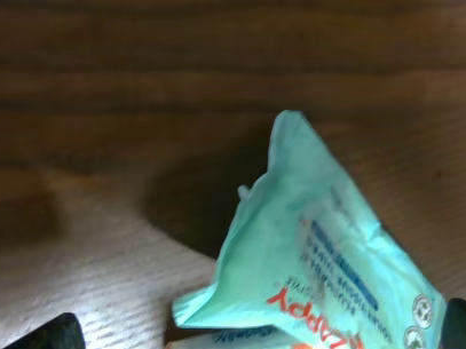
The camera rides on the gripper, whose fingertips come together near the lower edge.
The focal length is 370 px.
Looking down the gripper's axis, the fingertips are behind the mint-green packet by 3 cm.
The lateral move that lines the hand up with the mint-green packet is 2 cm to the right.
